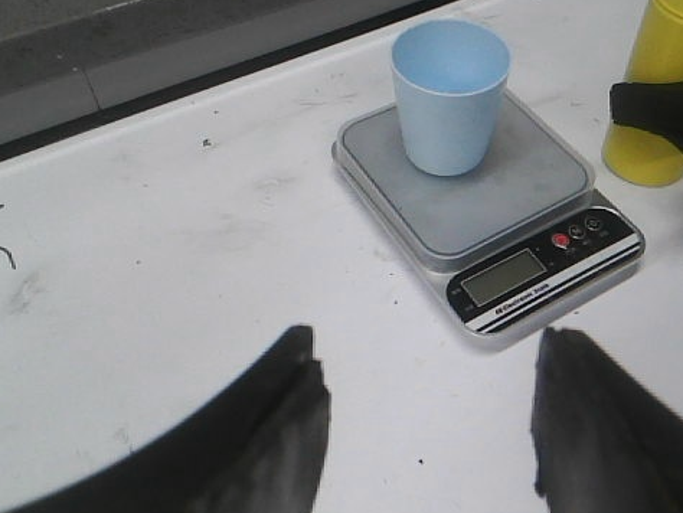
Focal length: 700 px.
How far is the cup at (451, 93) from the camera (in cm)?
44.9
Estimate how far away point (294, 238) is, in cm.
48.9
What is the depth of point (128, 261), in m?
0.47
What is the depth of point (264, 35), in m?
0.59
